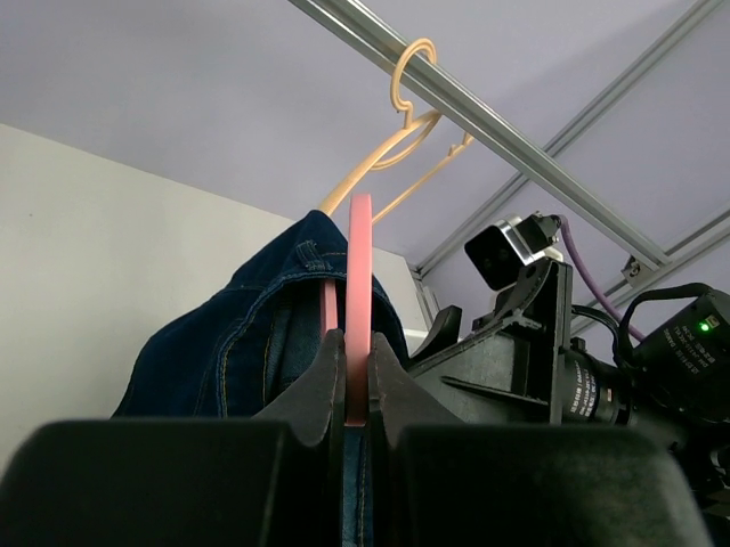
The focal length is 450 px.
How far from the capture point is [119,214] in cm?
72.9

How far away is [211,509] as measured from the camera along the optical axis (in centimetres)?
3.6

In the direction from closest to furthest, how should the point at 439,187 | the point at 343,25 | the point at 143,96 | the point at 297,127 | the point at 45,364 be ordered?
1. the point at 343,25
2. the point at 45,364
3. the point at 143,96
4. the point at 297,127
5. the point at 439,187

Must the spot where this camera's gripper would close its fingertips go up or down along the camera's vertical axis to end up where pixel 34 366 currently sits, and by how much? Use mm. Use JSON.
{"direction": "down", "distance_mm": 85}

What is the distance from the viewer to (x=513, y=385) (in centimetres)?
21.6

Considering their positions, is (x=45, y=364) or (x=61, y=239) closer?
(x=45, y=364)

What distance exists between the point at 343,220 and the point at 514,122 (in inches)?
17.54

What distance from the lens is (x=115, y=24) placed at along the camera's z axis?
64.6 centimetres

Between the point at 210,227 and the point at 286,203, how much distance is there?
0.21 m

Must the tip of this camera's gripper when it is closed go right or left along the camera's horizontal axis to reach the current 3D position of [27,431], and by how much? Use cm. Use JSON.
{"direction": "left", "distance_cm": 2.4}

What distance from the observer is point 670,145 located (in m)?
0.86

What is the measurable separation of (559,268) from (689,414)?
0.371ft

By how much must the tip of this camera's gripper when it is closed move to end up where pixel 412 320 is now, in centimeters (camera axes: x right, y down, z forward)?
(11.3, 8.6, 94.2)

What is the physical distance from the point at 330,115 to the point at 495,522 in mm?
887

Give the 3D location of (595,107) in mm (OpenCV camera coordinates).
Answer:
(513, -381, 987)

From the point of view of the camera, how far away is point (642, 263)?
73.3cm

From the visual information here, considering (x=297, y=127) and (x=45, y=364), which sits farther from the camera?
(x=297, y=127)

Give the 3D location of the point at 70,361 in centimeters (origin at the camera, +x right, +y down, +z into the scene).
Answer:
(-36.5, 10.4, 54.2)

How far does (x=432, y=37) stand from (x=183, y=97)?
0.45 metres

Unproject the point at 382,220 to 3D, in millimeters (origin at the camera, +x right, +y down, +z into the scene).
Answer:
(41, -147, 1141)

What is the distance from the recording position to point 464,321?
115.1 centimetres

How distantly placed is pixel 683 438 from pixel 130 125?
90.6 cm

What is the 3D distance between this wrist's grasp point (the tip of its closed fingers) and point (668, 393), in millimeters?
202

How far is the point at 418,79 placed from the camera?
0.44 m

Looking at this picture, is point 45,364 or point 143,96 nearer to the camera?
point 45,364

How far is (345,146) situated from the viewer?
92.0cm

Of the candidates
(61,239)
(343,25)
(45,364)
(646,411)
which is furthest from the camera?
(61,239)
